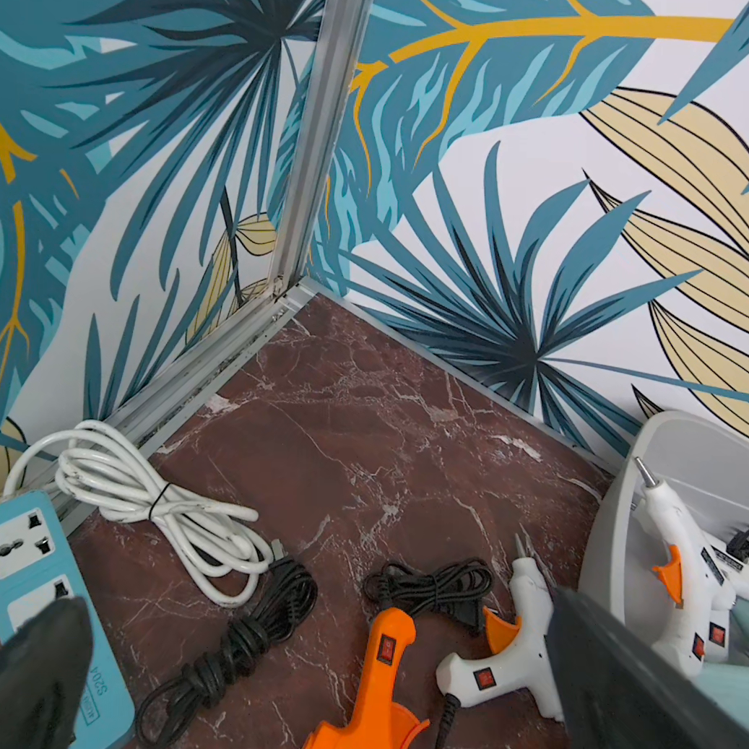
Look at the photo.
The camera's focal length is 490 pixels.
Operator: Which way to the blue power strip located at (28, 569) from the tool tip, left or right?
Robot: I'd say left.
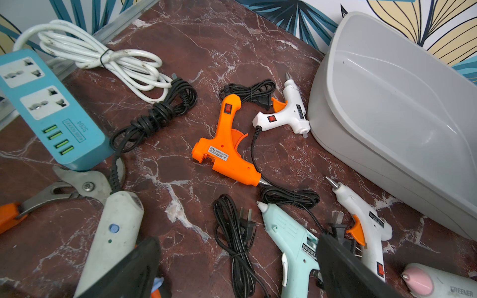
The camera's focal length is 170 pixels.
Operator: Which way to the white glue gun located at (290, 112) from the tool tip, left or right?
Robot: I'd say right.
